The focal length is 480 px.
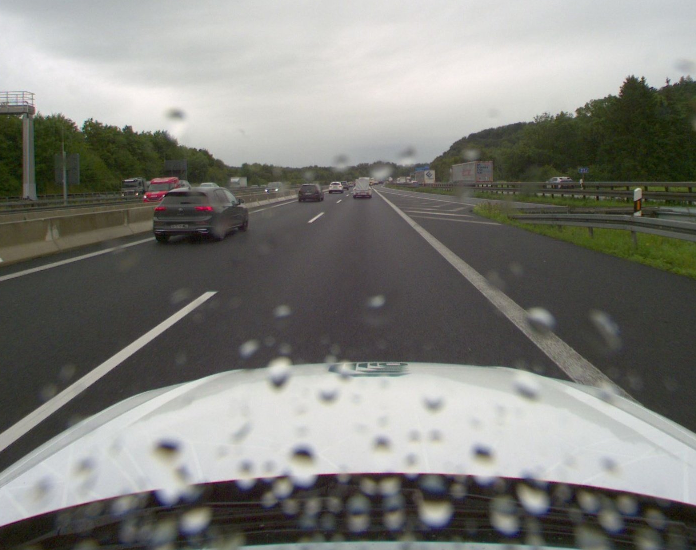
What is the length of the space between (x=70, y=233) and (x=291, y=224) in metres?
7.64

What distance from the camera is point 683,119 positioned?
74588 millimetres

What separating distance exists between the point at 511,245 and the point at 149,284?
7679 millimetres

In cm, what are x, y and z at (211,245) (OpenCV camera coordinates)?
(-333, -76, 1206)

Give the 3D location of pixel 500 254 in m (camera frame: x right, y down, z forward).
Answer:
(3.15, -0.44, 9.95)

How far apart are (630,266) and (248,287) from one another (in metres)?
6.41

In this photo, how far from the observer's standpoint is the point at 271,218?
20843mm

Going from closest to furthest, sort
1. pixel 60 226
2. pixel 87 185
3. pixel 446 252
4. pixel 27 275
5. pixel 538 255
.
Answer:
pixel 27 275, pixel 538 255, pixel 446 252, pixel 60 226, pixel 87 185

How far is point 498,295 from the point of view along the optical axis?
21.1 feet

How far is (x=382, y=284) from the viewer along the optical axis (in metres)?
7.35

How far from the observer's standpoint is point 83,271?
29.5 feet

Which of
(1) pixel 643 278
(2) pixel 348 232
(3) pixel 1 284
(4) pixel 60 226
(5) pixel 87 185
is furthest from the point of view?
(5) pixel 87 185

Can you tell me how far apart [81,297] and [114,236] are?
24.6 feet

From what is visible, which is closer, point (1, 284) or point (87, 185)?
point (1, 284)

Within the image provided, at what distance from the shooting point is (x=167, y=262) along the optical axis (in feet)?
31.8

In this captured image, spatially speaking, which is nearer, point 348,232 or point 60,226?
point 60,226

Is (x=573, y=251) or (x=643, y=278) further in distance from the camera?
(x=573, y=251)

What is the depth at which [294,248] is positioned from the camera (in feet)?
37.6

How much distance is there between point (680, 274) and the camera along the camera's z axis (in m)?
7.58

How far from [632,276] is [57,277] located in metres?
9.34

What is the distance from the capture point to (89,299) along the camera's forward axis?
268 inches

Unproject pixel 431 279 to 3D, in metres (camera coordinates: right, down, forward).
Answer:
(1.30, 0.04, 7.54)

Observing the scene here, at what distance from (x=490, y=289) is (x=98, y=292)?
18.2 ft
